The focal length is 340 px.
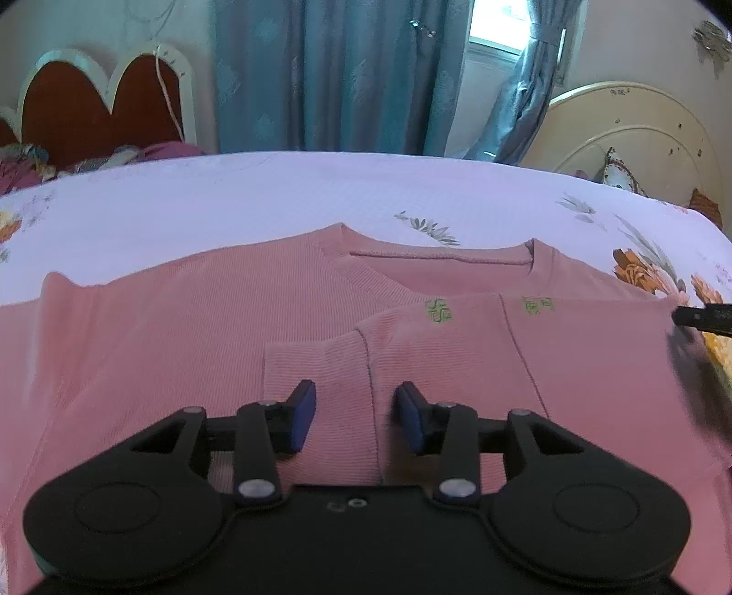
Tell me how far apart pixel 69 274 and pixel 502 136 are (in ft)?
4.205

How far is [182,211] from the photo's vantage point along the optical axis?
11.07 inches

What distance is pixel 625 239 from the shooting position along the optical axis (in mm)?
319

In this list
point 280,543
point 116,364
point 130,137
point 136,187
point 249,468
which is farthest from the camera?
point 130,137

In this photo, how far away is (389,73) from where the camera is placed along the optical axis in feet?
3.099

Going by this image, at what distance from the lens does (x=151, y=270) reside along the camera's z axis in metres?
0.213

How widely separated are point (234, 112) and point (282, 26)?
35.5 cm

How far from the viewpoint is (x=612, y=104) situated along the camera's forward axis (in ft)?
3.028

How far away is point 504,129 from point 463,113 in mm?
168

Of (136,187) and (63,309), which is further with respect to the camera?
(136,187)

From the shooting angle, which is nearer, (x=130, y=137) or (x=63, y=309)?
(x=63, y=309)

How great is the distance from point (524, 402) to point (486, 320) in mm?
58

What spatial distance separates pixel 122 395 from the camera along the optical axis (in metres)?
0.141

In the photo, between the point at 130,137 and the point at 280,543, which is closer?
the point at 280,543

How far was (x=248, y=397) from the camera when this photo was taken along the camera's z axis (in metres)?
0.152

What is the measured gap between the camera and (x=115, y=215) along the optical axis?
27.7 centimetres

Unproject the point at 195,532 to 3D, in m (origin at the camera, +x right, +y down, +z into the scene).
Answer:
(-0.028, 0.038, 0.045)

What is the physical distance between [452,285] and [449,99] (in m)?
1.025

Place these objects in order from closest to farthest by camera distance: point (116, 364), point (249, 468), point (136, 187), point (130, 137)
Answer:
point (249, 468), point (116, 364), point (136, 187), point (130, 137)

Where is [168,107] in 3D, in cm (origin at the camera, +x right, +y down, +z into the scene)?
(-71.0, -75.9, 97.6)

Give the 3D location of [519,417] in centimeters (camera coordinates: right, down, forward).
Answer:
(4.9, 3.3, 9.1)

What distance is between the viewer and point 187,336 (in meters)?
0.175

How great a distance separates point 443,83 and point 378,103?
237mm
